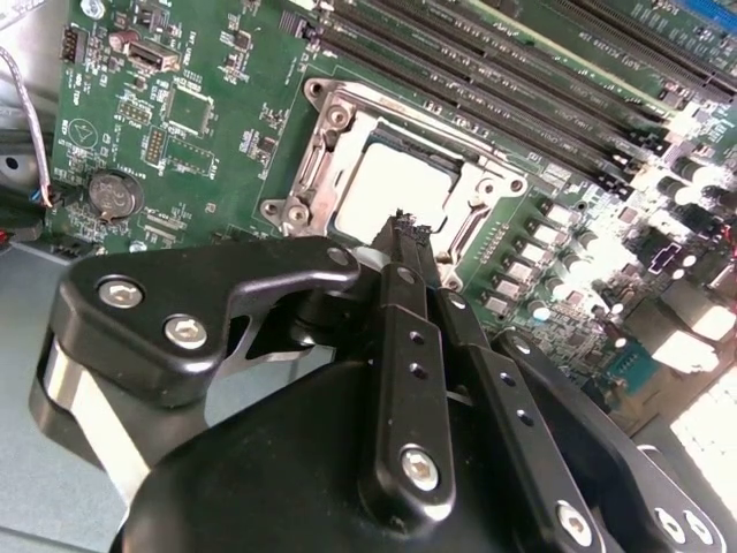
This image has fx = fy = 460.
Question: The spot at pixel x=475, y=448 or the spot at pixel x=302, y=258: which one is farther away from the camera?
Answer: spot at pixel x=302, y=258

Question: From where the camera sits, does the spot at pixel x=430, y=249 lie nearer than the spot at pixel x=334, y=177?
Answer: yes

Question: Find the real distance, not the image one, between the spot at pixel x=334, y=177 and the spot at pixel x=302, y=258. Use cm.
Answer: 9.5

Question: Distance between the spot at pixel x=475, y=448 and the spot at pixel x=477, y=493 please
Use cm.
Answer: 1.0

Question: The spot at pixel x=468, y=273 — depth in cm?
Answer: 22.1

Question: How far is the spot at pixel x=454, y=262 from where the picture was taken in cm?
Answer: 21.2

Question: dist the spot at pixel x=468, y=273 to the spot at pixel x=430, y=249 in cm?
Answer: 7.5

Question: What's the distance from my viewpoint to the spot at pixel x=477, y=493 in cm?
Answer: 7.2

